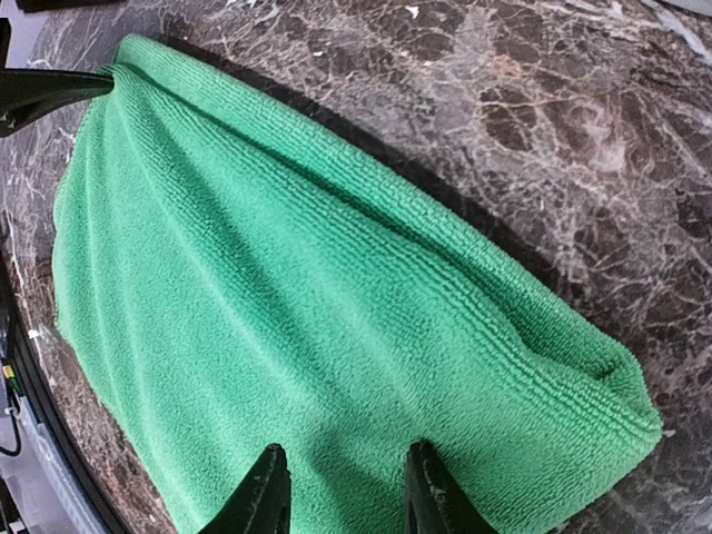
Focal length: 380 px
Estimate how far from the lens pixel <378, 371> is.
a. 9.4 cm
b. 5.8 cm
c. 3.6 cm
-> a
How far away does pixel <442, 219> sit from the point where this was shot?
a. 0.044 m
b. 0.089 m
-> b
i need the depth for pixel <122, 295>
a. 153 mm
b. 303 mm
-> a
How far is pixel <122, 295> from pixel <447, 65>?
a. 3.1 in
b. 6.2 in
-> b
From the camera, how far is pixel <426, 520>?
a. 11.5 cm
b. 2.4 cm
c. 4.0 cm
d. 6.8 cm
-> d
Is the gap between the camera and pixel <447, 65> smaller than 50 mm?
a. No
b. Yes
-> a
